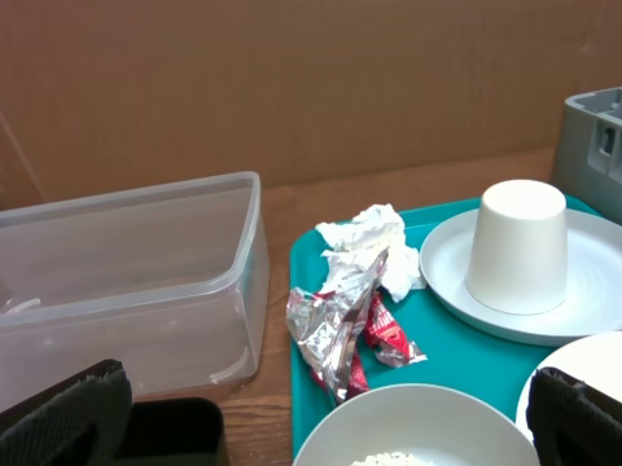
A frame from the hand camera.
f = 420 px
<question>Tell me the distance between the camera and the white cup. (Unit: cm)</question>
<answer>30.5</answer>
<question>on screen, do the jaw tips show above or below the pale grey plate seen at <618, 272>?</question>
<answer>below</answer>
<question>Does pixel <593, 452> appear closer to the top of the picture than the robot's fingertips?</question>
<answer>no</answer>
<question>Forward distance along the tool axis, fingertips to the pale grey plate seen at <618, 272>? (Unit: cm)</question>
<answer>22.8</answer>
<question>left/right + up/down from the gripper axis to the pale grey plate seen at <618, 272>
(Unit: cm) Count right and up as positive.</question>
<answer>24.0, -10.9</answer>
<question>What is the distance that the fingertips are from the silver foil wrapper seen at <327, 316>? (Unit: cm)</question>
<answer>19.8</answer>
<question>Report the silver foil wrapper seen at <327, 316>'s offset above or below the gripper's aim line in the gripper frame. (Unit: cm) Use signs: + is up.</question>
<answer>-10.7</answer>
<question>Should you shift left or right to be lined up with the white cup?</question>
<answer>right</answer>
